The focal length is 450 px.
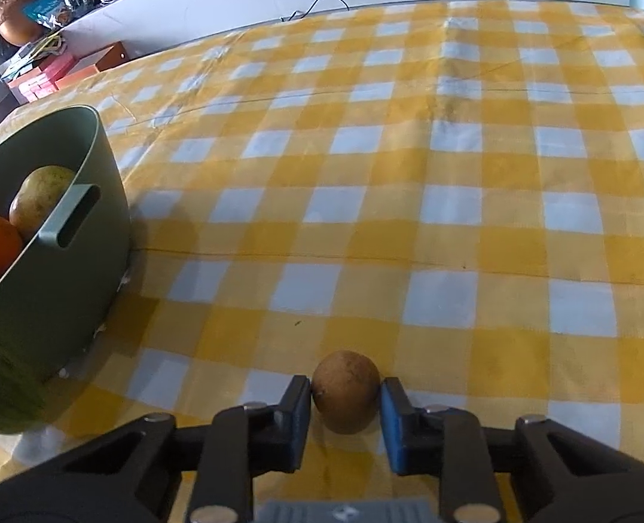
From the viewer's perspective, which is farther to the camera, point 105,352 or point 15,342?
point 105,352

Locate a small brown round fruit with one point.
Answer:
[346,391]

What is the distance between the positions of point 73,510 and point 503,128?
273 millimetres

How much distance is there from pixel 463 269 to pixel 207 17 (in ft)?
5.89

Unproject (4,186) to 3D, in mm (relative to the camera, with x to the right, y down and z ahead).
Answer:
(-249, -61, 283)

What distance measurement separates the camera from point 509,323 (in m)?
0.17

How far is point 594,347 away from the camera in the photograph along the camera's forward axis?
156 millimetres

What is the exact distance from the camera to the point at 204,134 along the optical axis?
12.98 inches

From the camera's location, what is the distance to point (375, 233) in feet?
0.73

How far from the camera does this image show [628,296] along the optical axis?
0.16 metres

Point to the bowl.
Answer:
(73, 262)

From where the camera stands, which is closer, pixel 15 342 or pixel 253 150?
pixel 15 342

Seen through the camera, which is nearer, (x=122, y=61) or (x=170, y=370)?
(x=170, y=370)

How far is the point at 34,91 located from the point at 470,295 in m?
2.37

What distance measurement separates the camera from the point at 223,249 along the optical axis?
9.66 inches

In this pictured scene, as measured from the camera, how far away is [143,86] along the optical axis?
1.450ft

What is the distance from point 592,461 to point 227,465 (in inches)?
2.65

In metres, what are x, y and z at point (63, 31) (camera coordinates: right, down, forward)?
(-1.271, -1.127, 1.705)

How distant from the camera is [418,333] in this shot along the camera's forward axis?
18.3 cm
